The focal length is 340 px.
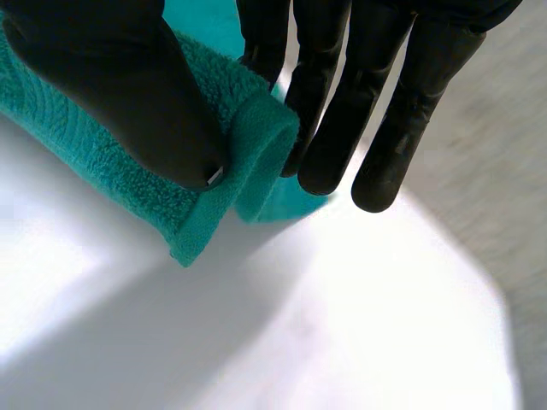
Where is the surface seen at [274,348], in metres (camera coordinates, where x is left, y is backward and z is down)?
(-0.003, -0.226, 0.099)

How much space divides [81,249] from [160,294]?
0.170 ft

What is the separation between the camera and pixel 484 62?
45.8cm

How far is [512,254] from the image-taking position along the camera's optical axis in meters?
0.517

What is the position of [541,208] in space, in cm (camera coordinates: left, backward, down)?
(-38.9, -47.9, 1.0)

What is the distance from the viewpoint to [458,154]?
510 mm

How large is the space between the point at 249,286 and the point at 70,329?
117 millimetres

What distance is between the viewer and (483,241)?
53.2cm

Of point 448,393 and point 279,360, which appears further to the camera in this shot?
point 448,393

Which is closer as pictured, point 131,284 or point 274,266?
point 131,284

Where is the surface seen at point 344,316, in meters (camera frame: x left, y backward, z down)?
(-0.063, -0.284, 0.097)

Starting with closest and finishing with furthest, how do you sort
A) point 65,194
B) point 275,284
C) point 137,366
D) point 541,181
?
point 137,366 → point 65,194 → point 275,284 → point 541,181

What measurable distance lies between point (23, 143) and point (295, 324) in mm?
221

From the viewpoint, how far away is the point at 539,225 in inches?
19.16

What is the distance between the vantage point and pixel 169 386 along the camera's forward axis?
6.90 inches

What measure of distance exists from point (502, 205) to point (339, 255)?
330 mm

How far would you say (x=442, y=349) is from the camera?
1.106 feet

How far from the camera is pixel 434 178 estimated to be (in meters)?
0.539

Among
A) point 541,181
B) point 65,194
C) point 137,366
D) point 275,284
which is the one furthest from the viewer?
point 541,181

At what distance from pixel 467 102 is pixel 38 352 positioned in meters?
0.555

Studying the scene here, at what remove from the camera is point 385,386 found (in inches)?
10.29

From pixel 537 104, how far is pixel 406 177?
0.639 feet

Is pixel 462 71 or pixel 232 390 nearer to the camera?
pixel 232 390
